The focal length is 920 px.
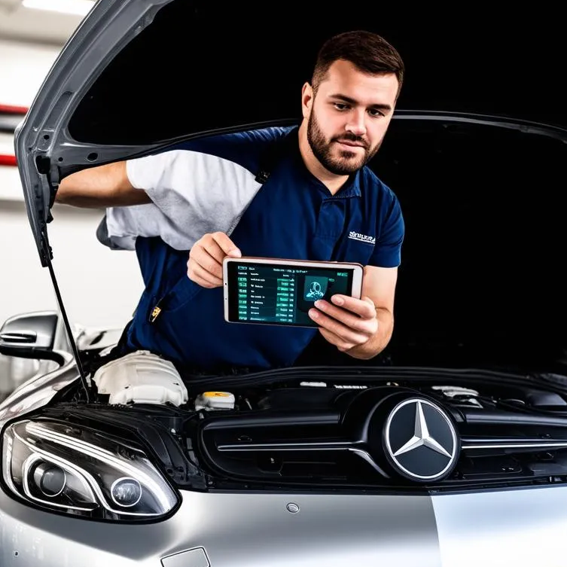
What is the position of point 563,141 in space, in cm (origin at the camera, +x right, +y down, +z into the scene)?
(73, -37, 241)

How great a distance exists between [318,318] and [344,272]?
133 millimetres

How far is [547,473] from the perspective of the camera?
1876mm

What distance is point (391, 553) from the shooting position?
1.62 meters

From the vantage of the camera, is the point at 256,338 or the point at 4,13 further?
the point at 4,13

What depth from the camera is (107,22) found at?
1813mm

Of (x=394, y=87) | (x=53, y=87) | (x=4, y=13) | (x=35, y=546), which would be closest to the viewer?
(x=35, y=546)

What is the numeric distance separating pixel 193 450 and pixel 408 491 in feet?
1.38

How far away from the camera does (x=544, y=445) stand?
6.55ft

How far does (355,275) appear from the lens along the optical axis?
7.03ft

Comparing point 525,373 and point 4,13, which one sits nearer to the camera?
point 525,373

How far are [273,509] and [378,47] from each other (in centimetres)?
125

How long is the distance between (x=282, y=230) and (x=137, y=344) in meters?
0.53

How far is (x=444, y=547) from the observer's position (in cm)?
163

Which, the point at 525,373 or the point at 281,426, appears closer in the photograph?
the point at 281,426

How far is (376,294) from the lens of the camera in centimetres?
268

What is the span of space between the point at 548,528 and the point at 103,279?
8164 mm

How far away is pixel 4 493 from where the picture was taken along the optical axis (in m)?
1.73

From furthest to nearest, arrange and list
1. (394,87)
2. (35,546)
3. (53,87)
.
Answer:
(394,87), (53,87), (35,546)

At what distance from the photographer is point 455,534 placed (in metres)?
1.65

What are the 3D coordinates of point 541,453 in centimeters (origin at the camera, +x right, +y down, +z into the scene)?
(56, 37, 199)

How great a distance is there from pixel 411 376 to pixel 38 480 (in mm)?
1090

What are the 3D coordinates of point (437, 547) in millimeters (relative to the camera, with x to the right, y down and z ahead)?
(272, 468, 1627)
